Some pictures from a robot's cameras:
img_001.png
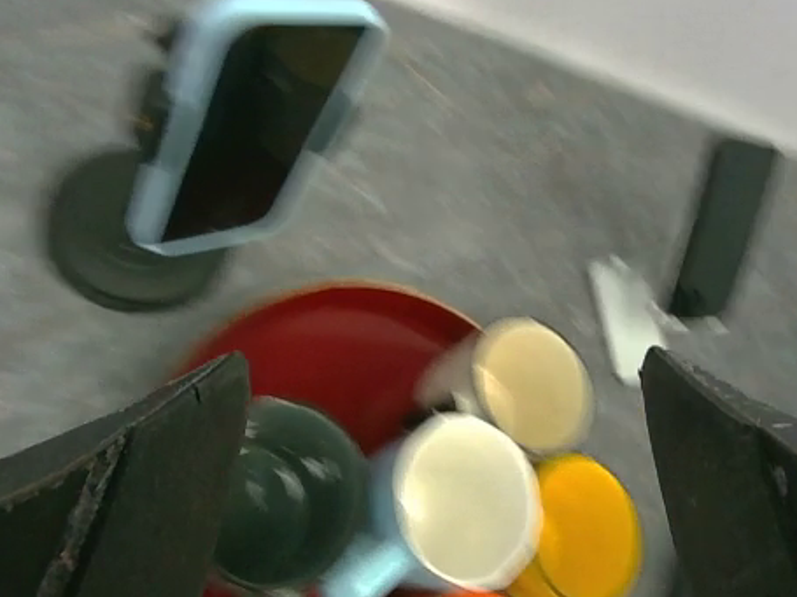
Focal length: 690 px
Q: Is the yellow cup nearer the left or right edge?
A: Right
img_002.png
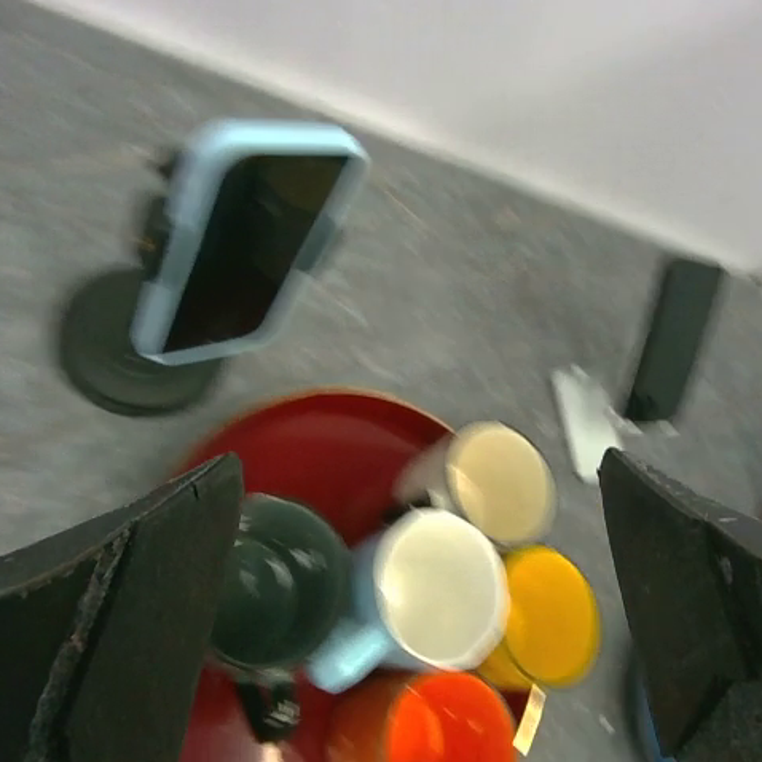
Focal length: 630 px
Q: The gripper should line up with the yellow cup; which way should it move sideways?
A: Right
